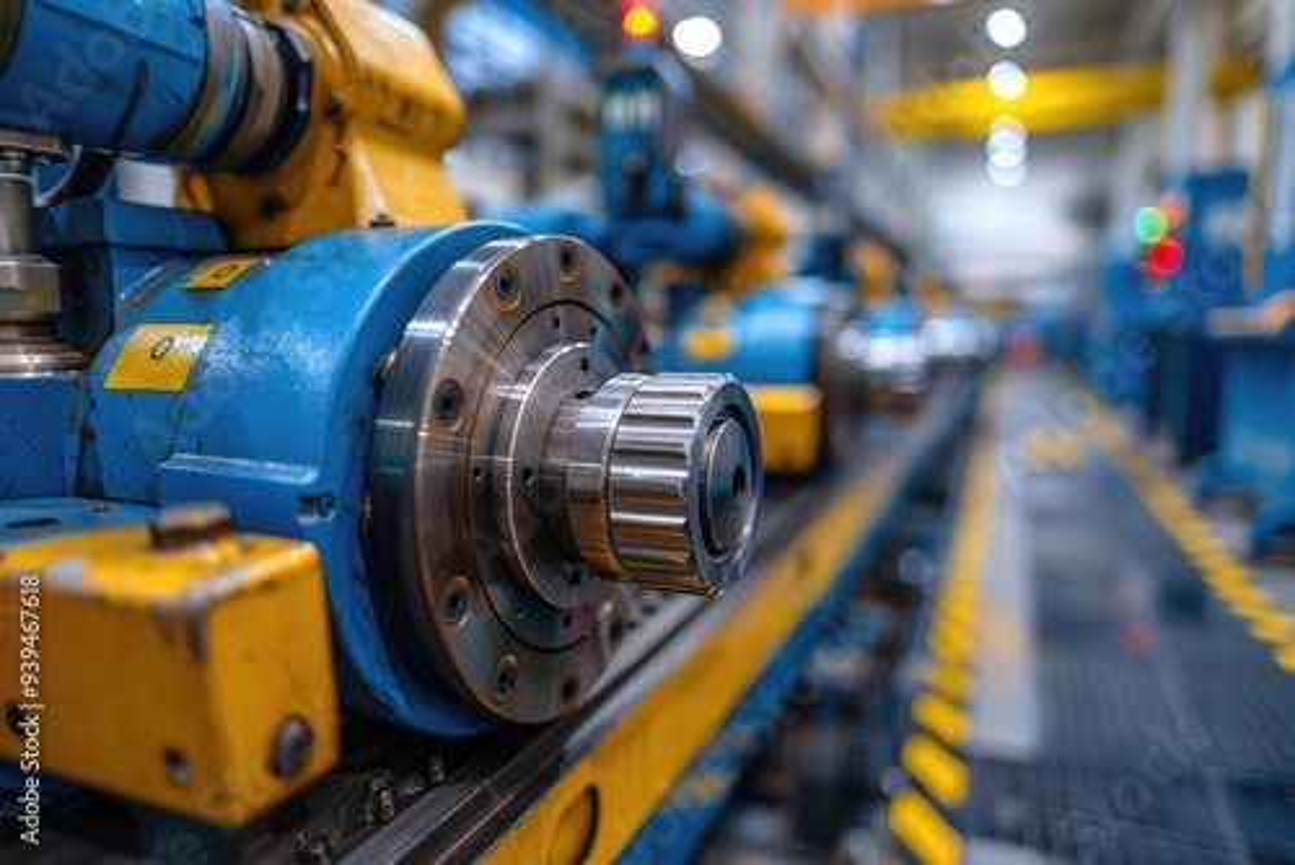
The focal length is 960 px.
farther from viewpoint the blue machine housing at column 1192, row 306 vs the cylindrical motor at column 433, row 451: blue machine housing
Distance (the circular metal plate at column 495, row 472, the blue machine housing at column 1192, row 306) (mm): 3898
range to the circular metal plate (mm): 682
